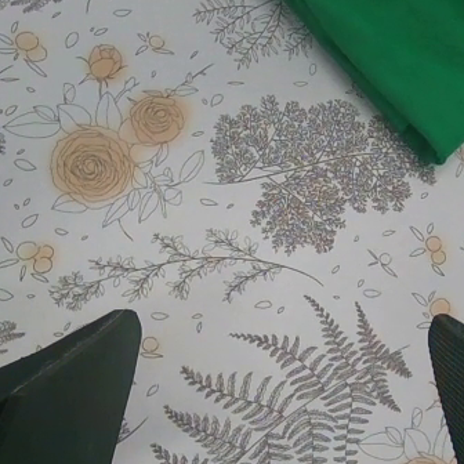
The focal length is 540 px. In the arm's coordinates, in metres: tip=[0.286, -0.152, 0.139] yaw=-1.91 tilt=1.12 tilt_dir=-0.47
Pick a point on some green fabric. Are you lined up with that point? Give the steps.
Green fabric: at (438, 13)
Where the gripper would land if lowered straight down: (215, 349)
Error right in the picture: about 0.113 m
Error up in the picture: about 0.186 m
Picture right, in the arm's axes = (cos(yaw), sin(yaw)) = (cos(-1.91), sin(-1.91)) = (-0.333, -0.943)
Picture up, in the arm's axes = (-sin(yaw), cos(yaw)) = (0.943, -0.333)
Move = error right * picture right + error up * picture up = 0.113 * (-0.333, -0.943) + 0.186 * (0.943, -0.333) = (0.138, -0.168) m
Target = tip + move = (0.286, -0.152) + (0.138, -0.168) = (0.424, -0.320) m
Distance to move = sqrt(0.138^2 + (-0.168)^2) = 0.217 m
Lined up (within 0.02 m)? 0.217 >= 0.02, so no
